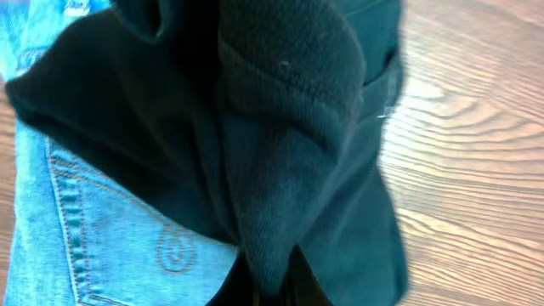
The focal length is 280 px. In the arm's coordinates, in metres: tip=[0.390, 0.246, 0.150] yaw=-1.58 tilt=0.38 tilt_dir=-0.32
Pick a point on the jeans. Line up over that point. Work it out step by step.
Jeans: at (103, 253)
Spot straight below the gripper: (250, 174)
Offset right in the picture ~ -0.094 m
Offset up in the picture ~ -0.036 m
Picture right, in the arm's axes = (cos(yaw), sin(yaw)) = (cos(-1.58), sin(-1.58)) = (-0.009, -1.000)
Picture up, in the arm's axes = (-sin(yaw), cos(yaw)) = (1.000, -0.009)
Move = offset right * picture right + offset up * picture up = -0.094 * (-0.009, -1.000) + (-0.036) * (1.000, -0.009) = (-0.035, 0.094) m
Goal = tip + move = (0.390, 0.246) + (-0.035, 0.094) = (0.355, 0.340) m
Length of the move = sqrt((-0.035)**2 + 0.094**2) = 0.100 m
Already lined up (within 0.02 m)? 0.100 >= 0.02, so no
